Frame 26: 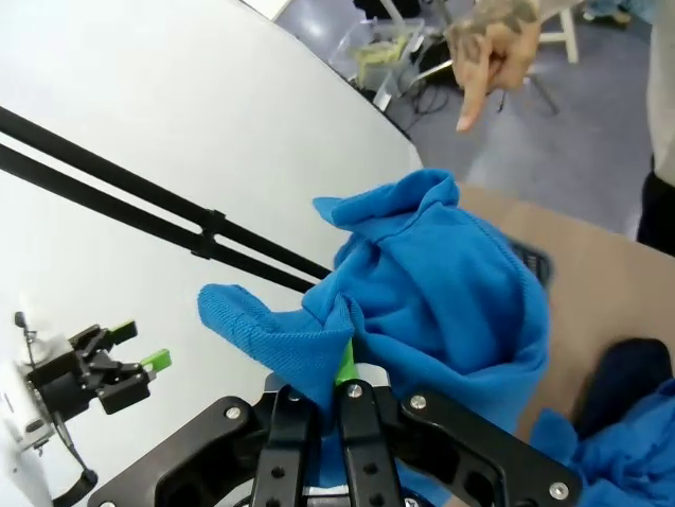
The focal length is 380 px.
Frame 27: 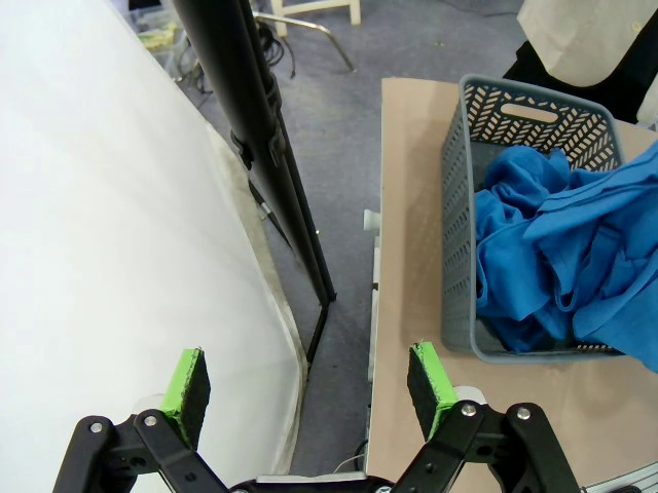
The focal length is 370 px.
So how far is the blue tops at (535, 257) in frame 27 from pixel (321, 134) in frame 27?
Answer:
1295 mm
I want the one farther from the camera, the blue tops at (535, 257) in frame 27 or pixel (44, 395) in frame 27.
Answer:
The blue tops at (535, 257) in frame 27
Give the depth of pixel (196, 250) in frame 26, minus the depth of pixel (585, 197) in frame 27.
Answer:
212 mm
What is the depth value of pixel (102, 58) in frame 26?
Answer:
653 mm
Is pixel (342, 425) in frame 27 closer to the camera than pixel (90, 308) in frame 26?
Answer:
No
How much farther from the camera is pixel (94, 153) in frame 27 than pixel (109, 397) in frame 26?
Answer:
148 mm
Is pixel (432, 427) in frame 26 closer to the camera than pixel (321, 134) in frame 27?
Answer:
Yes
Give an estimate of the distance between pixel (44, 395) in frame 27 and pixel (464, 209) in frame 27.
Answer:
432 mm
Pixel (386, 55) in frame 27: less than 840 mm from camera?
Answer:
No
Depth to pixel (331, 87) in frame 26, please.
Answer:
1305 mm
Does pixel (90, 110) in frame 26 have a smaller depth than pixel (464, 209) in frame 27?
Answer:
No
